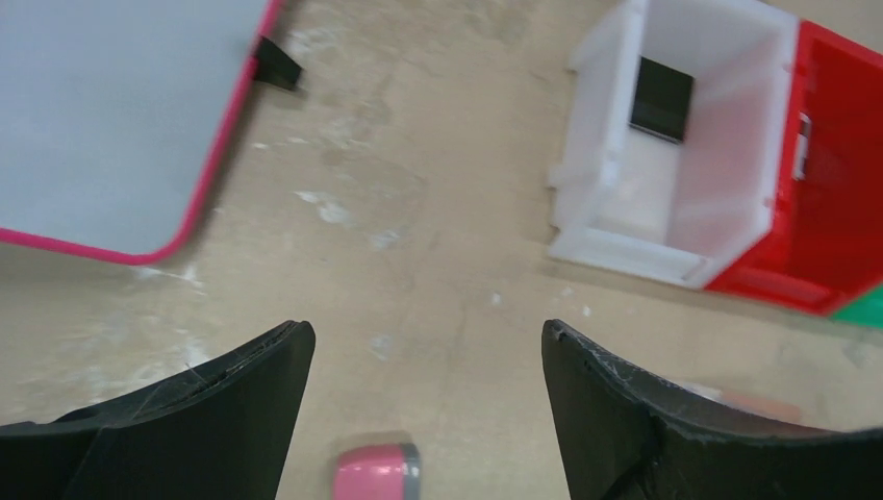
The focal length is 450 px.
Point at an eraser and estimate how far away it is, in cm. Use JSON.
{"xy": [378, 474], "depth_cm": 26.8}
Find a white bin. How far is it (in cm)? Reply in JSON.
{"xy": [604, 177], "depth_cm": 24.8}
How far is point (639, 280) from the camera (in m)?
0.341
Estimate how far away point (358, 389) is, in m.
0.288
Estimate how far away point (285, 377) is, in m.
0.122
